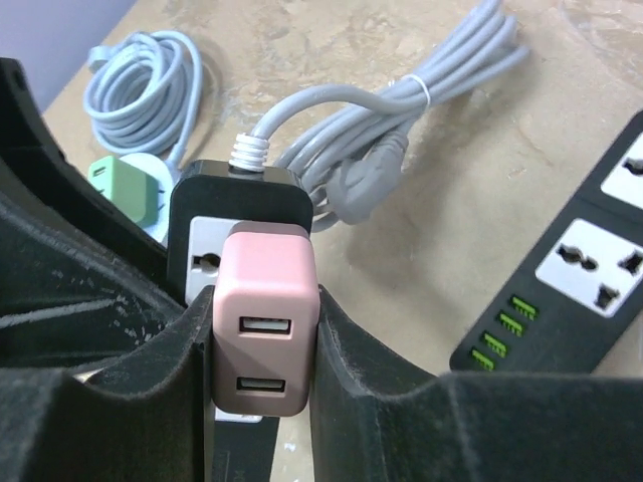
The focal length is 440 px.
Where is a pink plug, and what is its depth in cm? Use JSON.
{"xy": [267, 285], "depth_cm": 10.7}
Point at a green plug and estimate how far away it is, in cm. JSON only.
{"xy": [126, 185], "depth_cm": 30.8}
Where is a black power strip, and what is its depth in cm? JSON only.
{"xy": [599, 265], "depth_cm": 19.1}
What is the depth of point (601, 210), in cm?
19.6
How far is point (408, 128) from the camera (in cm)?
23.6
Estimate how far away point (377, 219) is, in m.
0.28
